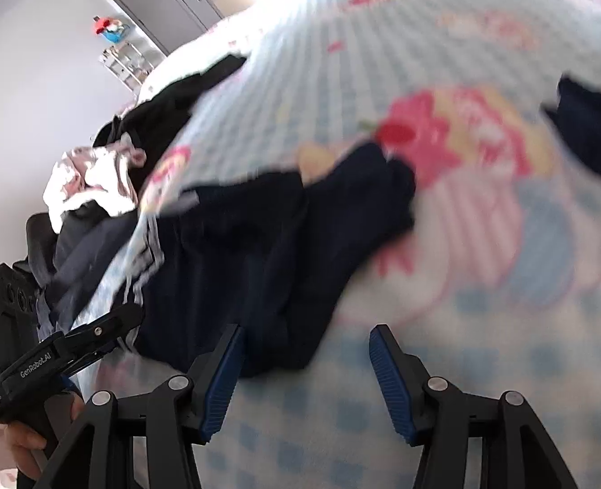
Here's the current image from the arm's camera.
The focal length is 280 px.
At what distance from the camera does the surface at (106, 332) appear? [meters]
It's about 0.148 meters away.
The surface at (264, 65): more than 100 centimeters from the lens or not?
No
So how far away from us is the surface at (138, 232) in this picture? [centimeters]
The camera is 29.7 centimeters from the surface at (138, 232).
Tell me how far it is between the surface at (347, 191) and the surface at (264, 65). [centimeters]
roughly 41.5 centimeters
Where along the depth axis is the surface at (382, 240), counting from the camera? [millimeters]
It's 138 millimeters away.
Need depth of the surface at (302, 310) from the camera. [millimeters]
The depth is 134 millimeters.
